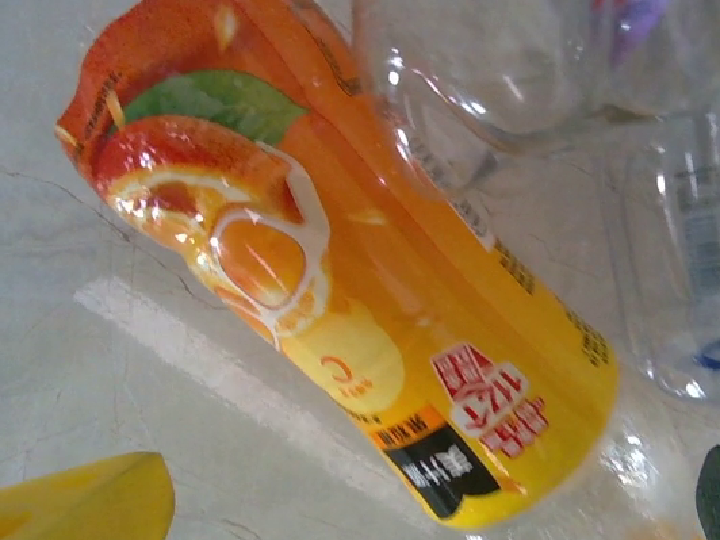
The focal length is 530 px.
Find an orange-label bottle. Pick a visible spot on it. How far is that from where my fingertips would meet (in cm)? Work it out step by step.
Where the fingertips would meet: at (435, 478), depth: about 9.3 cm
Orange-label bottle: at (221, 123), depth: about 9.4 cm
Ahead = object depth - fingertip depth = 9.4 - 9.3 = 0.1 cm
Right of the fingertips: about -3.8 cm
Down from the fingertips: about -6.2 cm
Straight-line distance = sqrt(ahead^2 + right^2 + down^2) = sqrt(0.1^2 + (-3.8)^2 + (-6.2)^2) = 7.3 cm
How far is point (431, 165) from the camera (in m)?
0.107
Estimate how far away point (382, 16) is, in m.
0.151
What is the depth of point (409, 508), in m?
0.176
